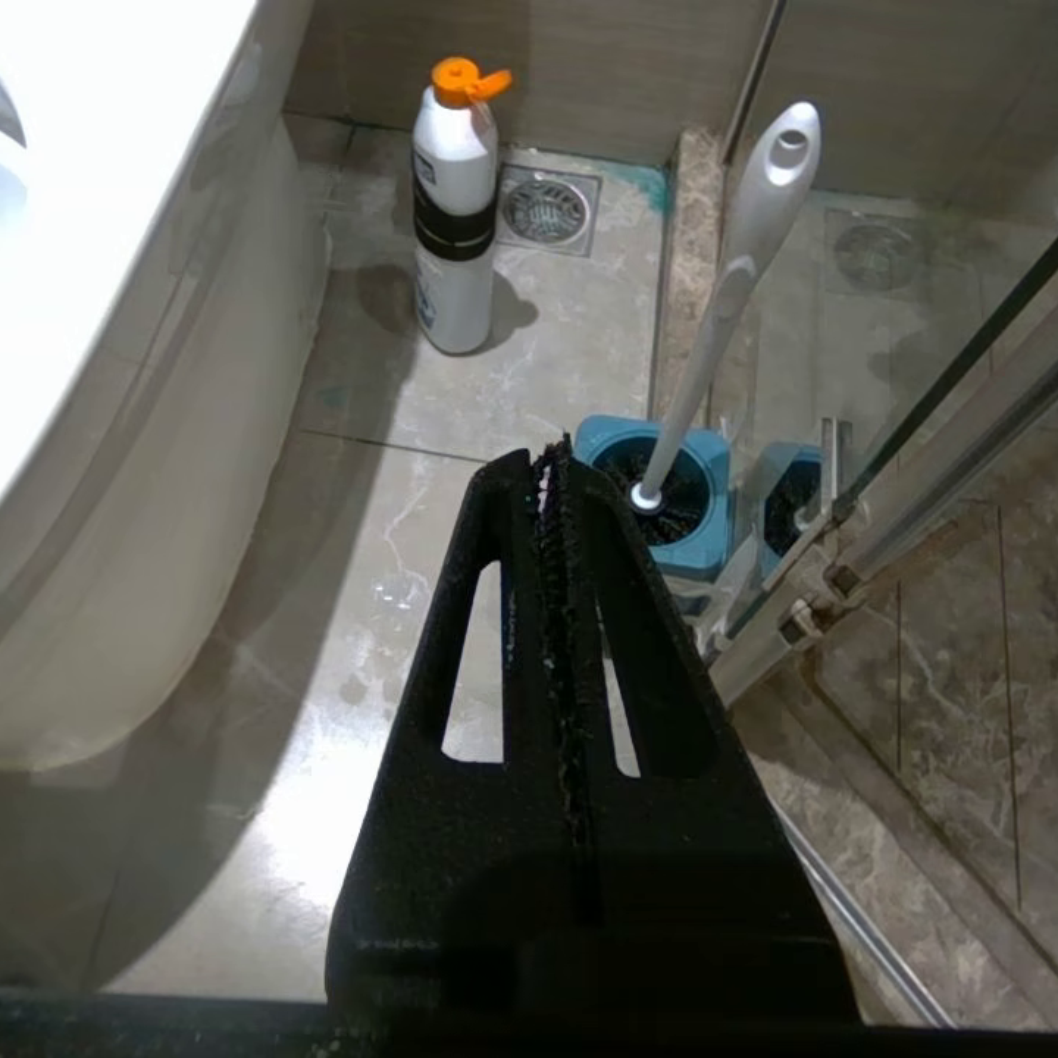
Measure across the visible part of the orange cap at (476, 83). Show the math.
Real span ~ 5.6 cm
Edges: (432, 83), (512, 83)
Apparent span = 512 - 432 = 80 px
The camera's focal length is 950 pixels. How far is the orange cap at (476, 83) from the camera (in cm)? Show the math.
Distance = focal length * real span / apparent span = 950 * 5.6 / 80 = 66.5 cm
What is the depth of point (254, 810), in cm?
70.0
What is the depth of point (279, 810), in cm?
70.0
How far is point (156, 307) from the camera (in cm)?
42.0
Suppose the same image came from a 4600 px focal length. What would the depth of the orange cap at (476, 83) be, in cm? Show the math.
Distance = focal length * real span / apparent span = 4600 * 5.6 / 80 = 322.0 cm
